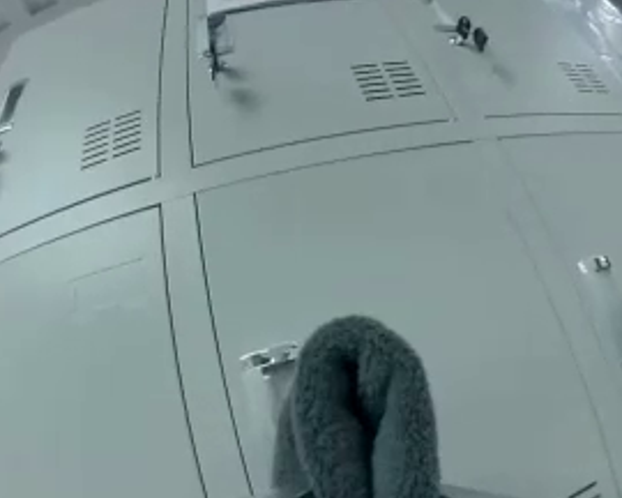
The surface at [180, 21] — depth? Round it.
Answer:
Its depth is about 45 cm.
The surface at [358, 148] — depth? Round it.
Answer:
Its depth is about 32 cm.
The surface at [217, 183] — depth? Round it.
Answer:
Its depth is about 31 cm.
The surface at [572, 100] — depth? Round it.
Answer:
Its depth is about 36 cm.
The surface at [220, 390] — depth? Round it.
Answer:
Its depth is about 23 cm.
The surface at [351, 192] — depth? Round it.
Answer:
Its depth is about 30 cm.
